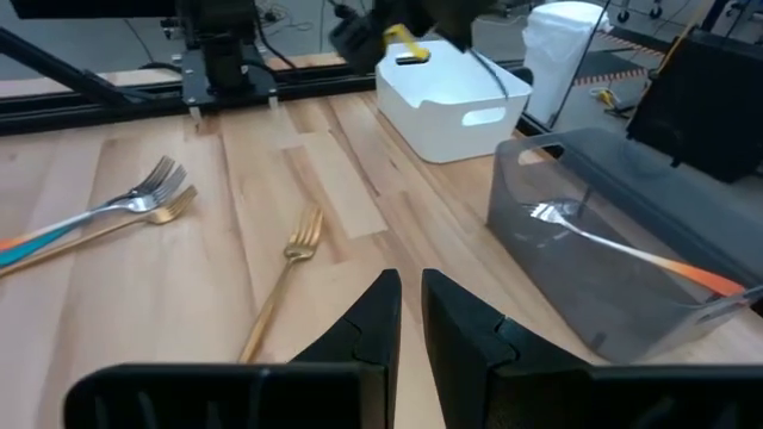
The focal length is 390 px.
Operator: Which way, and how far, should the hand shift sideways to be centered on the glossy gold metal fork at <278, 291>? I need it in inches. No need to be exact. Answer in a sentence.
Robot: Seen from the wrist camera, the glossy gold metal fork at <278, 291> is offset from the fingertips by 4in left.
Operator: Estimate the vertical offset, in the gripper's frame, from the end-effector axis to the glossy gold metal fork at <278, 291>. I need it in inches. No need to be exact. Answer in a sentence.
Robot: In the gripper frame, the vertical correction needed to align with the glossy gold metal fork at <278, 291> is 4in down.
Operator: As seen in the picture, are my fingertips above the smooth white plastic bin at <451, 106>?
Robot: No.
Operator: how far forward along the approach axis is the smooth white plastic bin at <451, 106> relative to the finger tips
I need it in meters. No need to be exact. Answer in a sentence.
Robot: Measured along the approach axis, the fingertips are short of the smooth white plastic bin at <451, 106> by 0.34m.
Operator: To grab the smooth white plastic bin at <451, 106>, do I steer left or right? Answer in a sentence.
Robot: To grasp the smooth white plastic bin at <451, 106>, the jaws have to slide right.
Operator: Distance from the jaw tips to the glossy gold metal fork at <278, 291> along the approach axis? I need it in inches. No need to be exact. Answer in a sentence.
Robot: Along where the gripper points, the separation between its tips and the glossy gold metal fork at <278, 291> is 7in.
